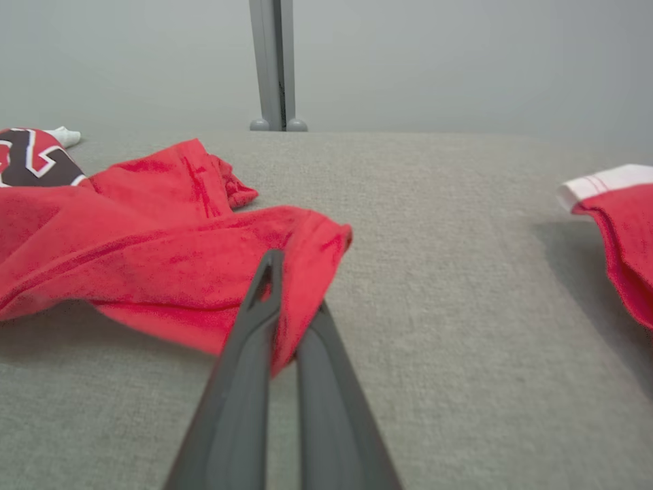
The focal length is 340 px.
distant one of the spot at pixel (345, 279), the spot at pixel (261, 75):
The spot at pixel (261, 75).
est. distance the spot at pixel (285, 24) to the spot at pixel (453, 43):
261 mm.
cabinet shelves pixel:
Can't see any cabinet shelves.
